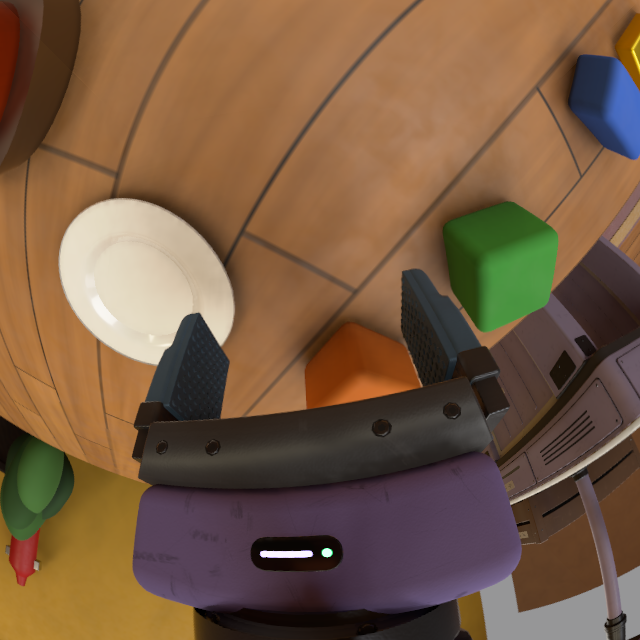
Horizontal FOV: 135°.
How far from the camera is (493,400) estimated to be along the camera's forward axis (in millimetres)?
63

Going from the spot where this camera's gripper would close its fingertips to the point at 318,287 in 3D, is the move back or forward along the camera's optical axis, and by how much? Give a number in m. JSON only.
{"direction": "forward", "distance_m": 0.057}

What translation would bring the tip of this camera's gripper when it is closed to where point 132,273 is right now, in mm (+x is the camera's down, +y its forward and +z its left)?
(-33, 27, 124)

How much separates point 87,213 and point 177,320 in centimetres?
10.5

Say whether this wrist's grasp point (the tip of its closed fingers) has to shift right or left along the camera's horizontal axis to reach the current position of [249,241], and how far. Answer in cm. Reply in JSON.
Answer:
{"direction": "left", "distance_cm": 3.6}

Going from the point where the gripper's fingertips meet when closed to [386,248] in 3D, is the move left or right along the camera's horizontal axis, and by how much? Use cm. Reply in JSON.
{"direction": "right", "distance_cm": 5.1}

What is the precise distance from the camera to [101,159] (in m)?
0.107

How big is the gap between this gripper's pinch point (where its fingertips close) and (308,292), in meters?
0.062

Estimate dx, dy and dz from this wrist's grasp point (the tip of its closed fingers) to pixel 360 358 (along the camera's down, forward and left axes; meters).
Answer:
(0.025, 0.047, -0.034)

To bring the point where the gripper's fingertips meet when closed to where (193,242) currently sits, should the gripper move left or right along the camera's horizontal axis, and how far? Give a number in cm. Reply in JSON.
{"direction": "left", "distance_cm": 6.7}

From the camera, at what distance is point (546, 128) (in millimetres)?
107

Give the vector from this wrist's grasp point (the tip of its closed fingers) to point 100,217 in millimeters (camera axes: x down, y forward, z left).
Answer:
(-64, -10, 128)

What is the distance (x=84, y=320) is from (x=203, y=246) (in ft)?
0.462

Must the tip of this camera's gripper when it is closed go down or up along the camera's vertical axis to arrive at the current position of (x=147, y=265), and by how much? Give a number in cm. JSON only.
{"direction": "up", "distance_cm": 3.7}

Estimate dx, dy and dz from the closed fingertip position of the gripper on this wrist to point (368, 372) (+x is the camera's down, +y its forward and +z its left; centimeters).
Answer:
(3.3, 4.1, -3.9)

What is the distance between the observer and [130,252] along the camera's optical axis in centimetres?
14.7

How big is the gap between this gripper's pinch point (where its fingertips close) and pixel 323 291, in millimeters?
64

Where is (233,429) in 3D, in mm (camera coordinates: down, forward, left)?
(29, 65, 23)

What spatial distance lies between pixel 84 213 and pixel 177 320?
0.107 m

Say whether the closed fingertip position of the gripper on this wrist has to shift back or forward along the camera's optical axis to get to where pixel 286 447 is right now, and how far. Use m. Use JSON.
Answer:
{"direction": "back", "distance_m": 0.071}
